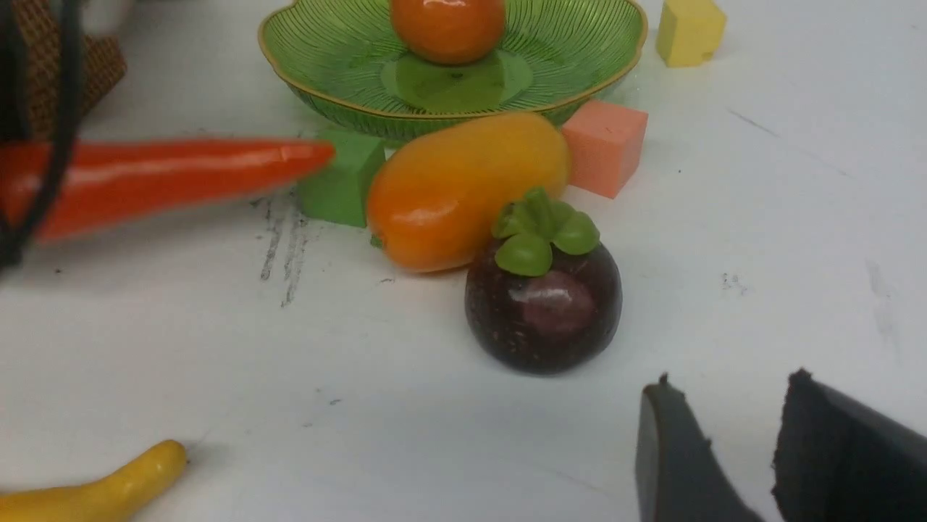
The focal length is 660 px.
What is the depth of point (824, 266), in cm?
31.6
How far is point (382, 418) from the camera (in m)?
0.26
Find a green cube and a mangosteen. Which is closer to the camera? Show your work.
Green cube: at (337, 189), depth ≈ 32.9 cm
Mangosteen: at (542, 312), depth ≈ 23.9 cm
Comparison: 23.9 < 32.9
Closer to the camera: mangosteen
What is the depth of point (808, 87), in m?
0.44
